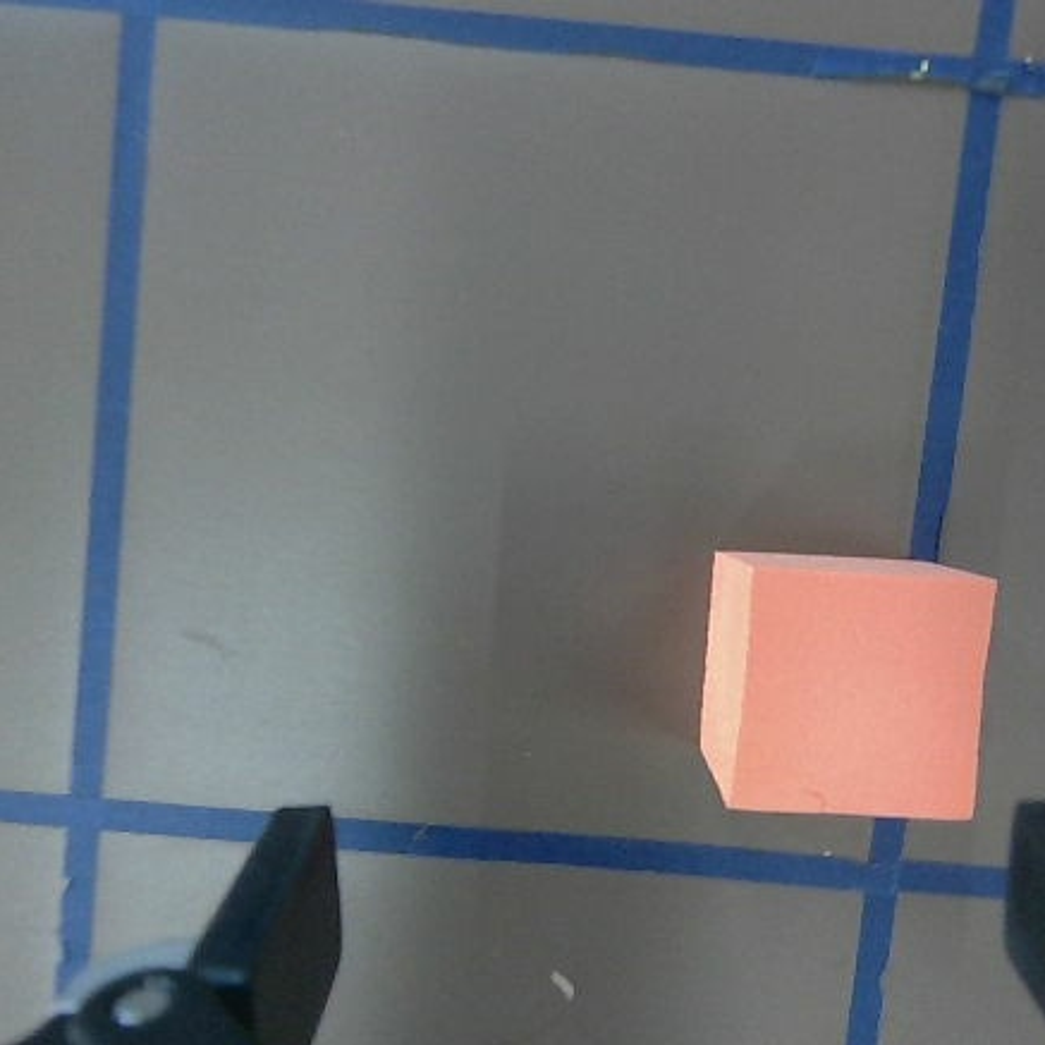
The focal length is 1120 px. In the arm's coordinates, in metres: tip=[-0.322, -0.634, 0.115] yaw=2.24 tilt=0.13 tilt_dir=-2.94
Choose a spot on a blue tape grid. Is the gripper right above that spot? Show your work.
Blue tape grid: pixel (991, 77)
Spot straight below the gripper: (607, 645)
Offset right in the picture ≈ 0.113 m
Offset up in the picture ≈ 0.163 m
Picture right, in the arm's axes = (cos(yaw), sin(yaw)) = (cos(2.24), sin(2.24)) = (-0.620, 0.784)
Picture up, in the arm's axes = (-sin(yaw), cos(yaw)) = (-0.784, -0.620)
Move = offset right × picture right + offset up × picture up = 0.113 × (-0.620, 0.784) + 0.163 × (-0.784, -0.620) = (-0.198, -0.012) m
Target = tip + move = (-0.322, -0.634) + (-0.198, -0.012) = (-0.520, -0.646) m
Length of the move = √((-0.198)² + (-0.012)²) = 0.198 m
Lined up (within 0.02 m)? 0.198 ≥ 0.02, so no
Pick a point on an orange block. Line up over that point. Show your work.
Orange block: pixel (842, 692)
Spot straight below the gripper: (607, 645)
Offset right in the picture ≈ 0.055 m
Offset up in the picture ≈ -0.003 m
Picture right, in the arm's axes = (cos(yaw), sin(yaw)) = (cos(2.24), sin(2.24)) = (-0.620, 0.784)
Picture up, in the arm's axes = (-sin(yaw), cos(yaw)) = (-0.784, -0.620)
Move = offset right × picture right + offset up × picture up = 0.055 × (-0.620, 0.784) + (-0.003) × (-0.784, -0.620) = (-0.032, 0.045) m
Target = tip + move = (-0.322, -0.634) + (-0.032, 0.045) = (-0.354, -0.589) m
Length of the move = √((-0.032)² + 0.045²) = 0.055 m
Lined up before moving (within 0.02 m)? 0.055 ≥ 0.02, so no
